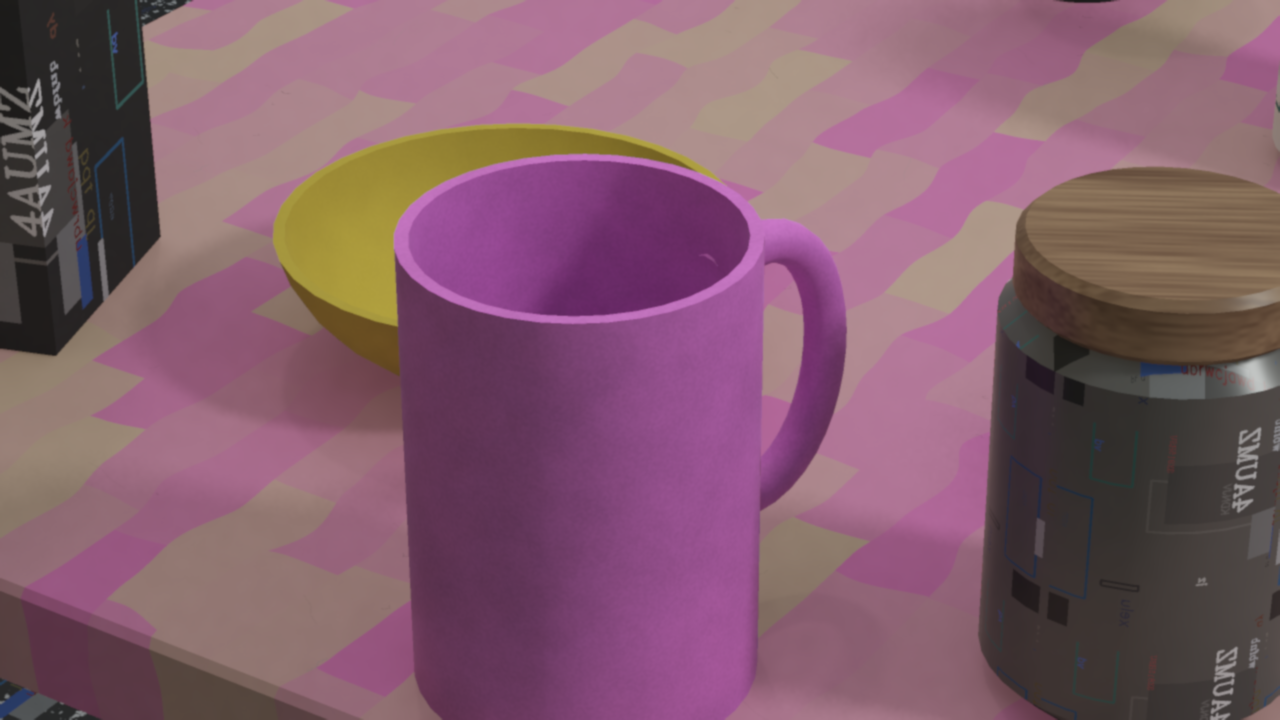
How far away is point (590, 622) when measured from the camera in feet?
2.157

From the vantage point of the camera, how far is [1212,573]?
654 mm

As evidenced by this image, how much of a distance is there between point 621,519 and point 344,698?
0.293ft

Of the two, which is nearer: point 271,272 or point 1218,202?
point 1218,202

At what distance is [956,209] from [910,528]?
172 mm

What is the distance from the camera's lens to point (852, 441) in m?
0.791

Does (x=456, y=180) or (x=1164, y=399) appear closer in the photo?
(x=1164, y=399)

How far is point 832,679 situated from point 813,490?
0.080 meters

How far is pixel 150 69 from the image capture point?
0.992 meters

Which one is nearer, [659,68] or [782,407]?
[782,407]

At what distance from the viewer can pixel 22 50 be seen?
30.98 inches

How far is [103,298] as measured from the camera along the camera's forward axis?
85.5 cm

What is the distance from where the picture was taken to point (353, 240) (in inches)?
33.43

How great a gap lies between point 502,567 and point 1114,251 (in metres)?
0.142

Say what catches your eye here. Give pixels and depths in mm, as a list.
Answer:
- jar (1137, 451): 640 mm

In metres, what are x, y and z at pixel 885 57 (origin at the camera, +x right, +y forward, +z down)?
(0.078, 0.997, -0.096)

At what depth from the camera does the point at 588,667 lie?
2.176 feet

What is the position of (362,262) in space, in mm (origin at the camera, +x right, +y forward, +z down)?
(-75, 848, -26)
